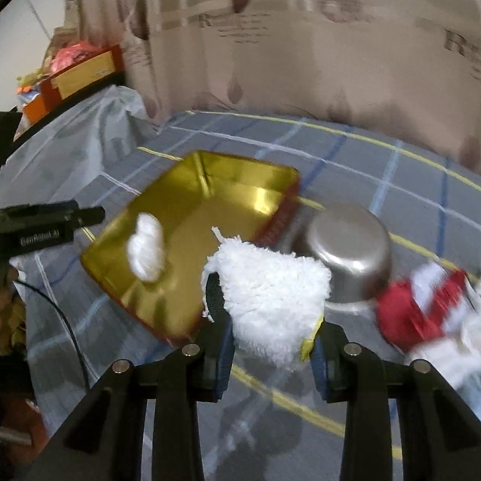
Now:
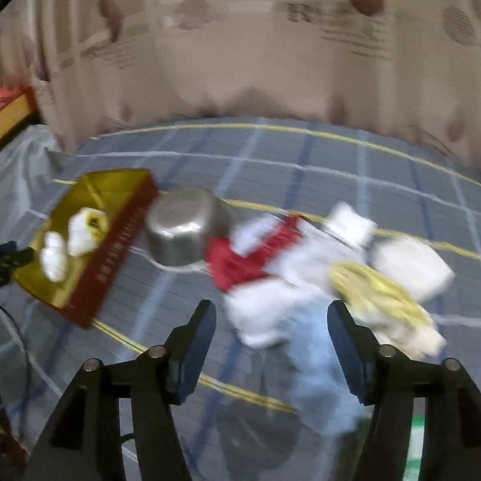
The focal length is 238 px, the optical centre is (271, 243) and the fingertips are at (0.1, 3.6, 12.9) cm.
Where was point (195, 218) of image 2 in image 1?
[372, 252]
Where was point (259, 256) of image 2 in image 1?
[438, 313]
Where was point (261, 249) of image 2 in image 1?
[438, 305]
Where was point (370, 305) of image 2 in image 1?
out of view
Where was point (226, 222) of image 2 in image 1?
[390, 261]
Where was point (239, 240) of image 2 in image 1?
[418, 290]
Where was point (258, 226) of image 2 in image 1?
[429, 275]
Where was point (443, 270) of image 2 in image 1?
out of view
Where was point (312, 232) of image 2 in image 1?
[472, 291]
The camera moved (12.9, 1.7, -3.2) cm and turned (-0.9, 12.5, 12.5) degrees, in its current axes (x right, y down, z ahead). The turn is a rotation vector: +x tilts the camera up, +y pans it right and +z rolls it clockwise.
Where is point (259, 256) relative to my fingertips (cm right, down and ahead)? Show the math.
Same point in image 1: (438, 313)
Lens distortion: too large to triangulate
Depth ~ 22.4 cm
Right of the camera = (x - centre x) * depth / focal length = (259 - 271) * 22.4 / 238 = -1.1 cm
Down from the camera = (y - centre y) * depth / focal length = (256 - 243) * 22.4 / 238 = 1.2 cm
From the fingertips = (right, down, depth) - fingertips = (-1.1, 1.2, 22.4) - (0.1, 3.6, 12.9) = (-1.2, -2.4, 9.5) cm
Is that point where the fingertips would close? no
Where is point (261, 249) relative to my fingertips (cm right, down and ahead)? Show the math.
Same point in image 1: (438, 305)
Lens distortion: too large to triangulate
Depth ~ 23.2 cm
Right of the camera = (x - centre x) * depth / focal length = (261 - 271) * 23.2 / 238 = -1.0 cm
Down from the camera = (y - centre y) * depth / focal length = (249 - 243) * 23.2 / 238 = 0.6 cm
From the fingertips = (right, down, depth) - fingertips = (-1.0, 0.6, 23.2) - (0.1, 3.6, 12.9) = (-1.1, -3.0, 10.3) cm
Is that point where the fingertips would close? no
